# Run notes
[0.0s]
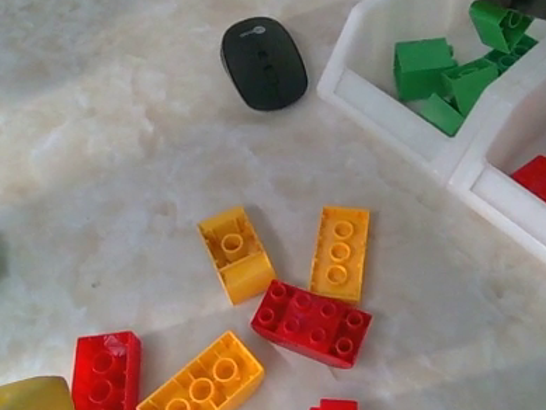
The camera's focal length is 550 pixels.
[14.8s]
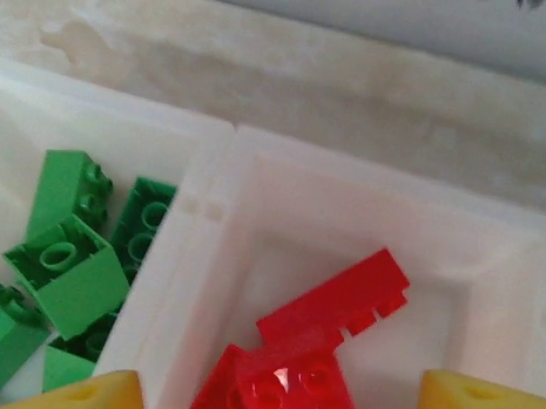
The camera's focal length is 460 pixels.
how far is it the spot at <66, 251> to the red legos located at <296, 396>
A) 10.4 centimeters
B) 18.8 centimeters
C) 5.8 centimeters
A)
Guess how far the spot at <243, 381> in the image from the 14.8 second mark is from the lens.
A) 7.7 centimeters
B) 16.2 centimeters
B)
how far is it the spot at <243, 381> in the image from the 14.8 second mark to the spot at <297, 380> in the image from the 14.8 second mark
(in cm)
1.9 centimeters
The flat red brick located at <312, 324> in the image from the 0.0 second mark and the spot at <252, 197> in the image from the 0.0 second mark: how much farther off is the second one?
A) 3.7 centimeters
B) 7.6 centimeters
B)
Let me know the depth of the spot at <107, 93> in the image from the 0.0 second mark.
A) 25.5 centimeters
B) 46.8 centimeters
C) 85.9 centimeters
B)
